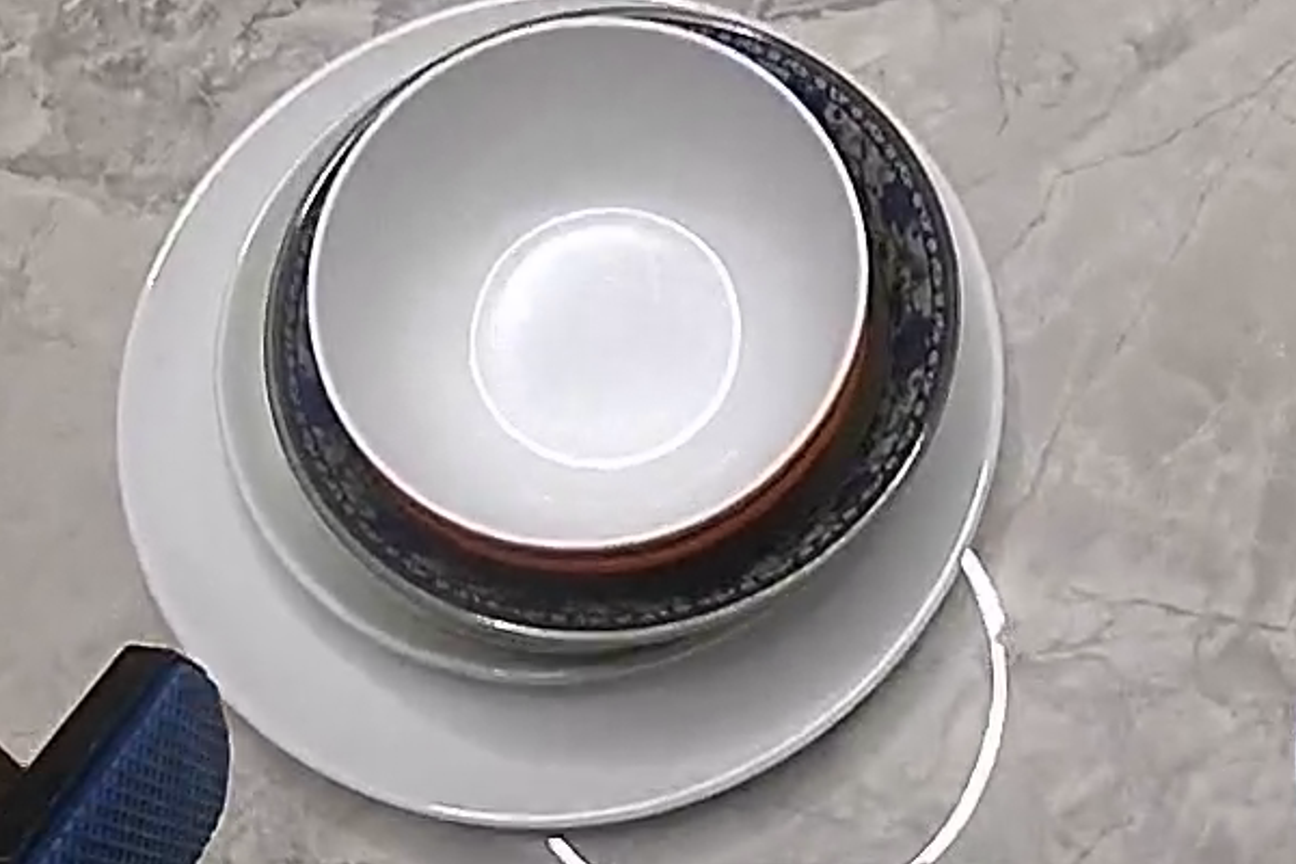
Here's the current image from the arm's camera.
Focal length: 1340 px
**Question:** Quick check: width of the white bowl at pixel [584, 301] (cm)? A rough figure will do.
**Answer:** Approximately 11 centimeters.

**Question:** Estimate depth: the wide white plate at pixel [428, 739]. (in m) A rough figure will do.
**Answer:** Approximately 0.28 meters.

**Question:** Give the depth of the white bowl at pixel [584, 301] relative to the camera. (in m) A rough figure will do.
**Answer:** Approximately 0.29 meters.

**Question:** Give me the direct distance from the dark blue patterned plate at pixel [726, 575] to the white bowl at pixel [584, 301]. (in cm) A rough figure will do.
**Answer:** Approximately 7 centimeters.

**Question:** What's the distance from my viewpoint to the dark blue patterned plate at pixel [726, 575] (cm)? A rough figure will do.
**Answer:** Approximately 25 centimeters.

